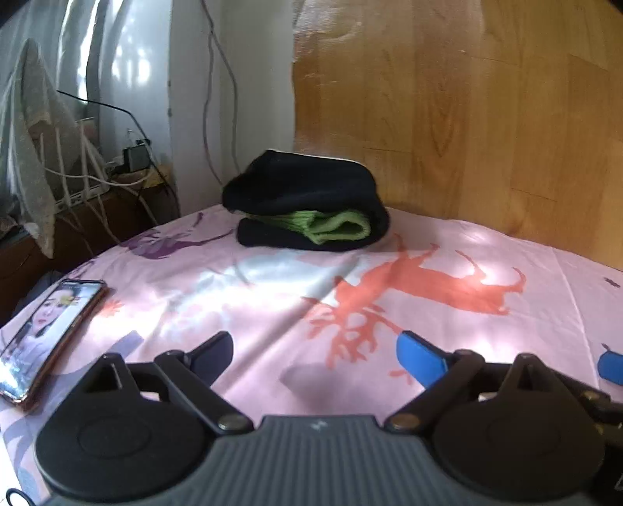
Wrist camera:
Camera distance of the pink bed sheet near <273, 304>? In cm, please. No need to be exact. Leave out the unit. 22
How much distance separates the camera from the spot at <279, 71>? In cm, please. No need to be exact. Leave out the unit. 47
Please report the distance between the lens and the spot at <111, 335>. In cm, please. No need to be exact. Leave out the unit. 18
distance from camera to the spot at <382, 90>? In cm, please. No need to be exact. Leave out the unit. 41
